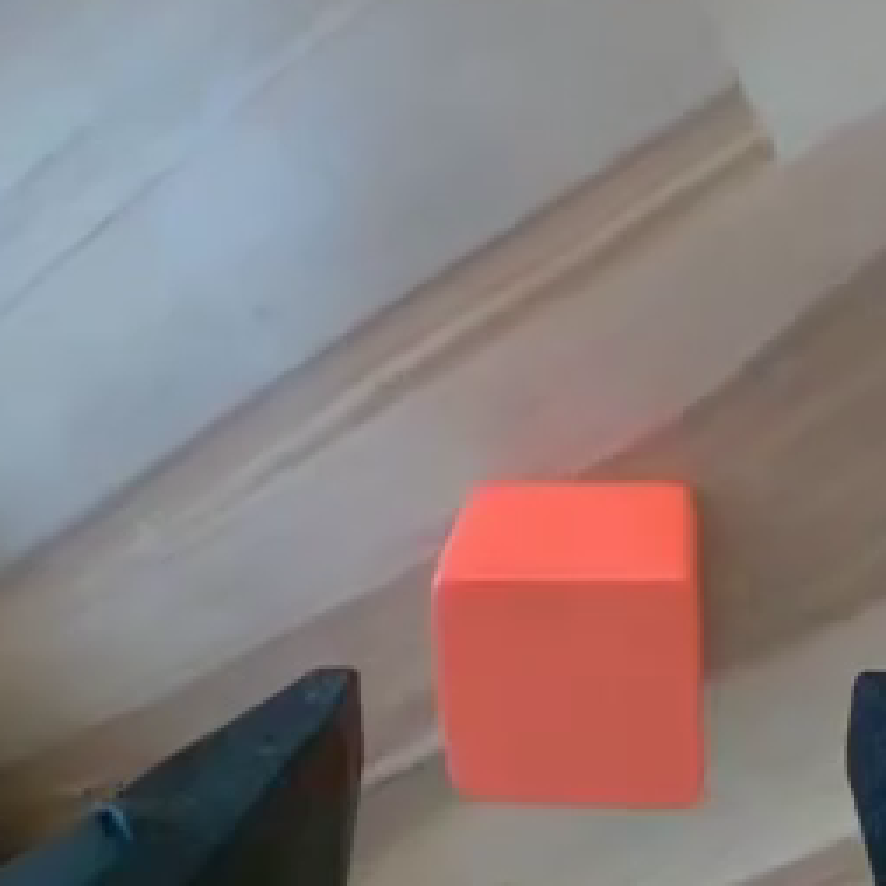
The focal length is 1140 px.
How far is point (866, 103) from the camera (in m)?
0.129
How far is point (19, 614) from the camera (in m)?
0.170
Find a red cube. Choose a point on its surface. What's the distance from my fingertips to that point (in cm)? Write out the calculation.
Where the fingertips would meet: at (628, 731), depth ≈ 11.0 cm
Red cube: at (572, 635), depth ≈ 12.6 cm
Ahead = object depth − fingertip depth = 12.6 − 11.0 = 1.6 cm
Right of the fingertips ≈ -0.5 cm
Down from the fingertips ≈ -0.8 cm
Total distance = √(ahead² + right² + down²) = √(1.6² + (-0.5)² + (-0.8)²) = 1.9 cm
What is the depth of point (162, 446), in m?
0.156
